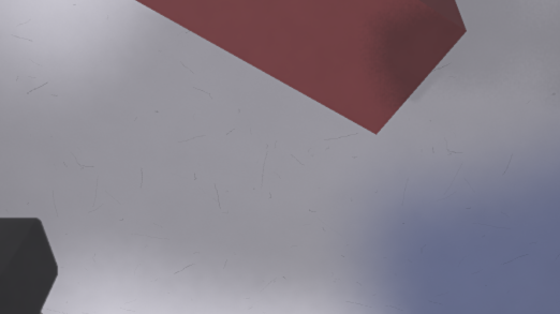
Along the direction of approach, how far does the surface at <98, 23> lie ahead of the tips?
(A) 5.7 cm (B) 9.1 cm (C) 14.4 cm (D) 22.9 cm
C
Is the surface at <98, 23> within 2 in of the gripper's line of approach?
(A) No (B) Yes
A
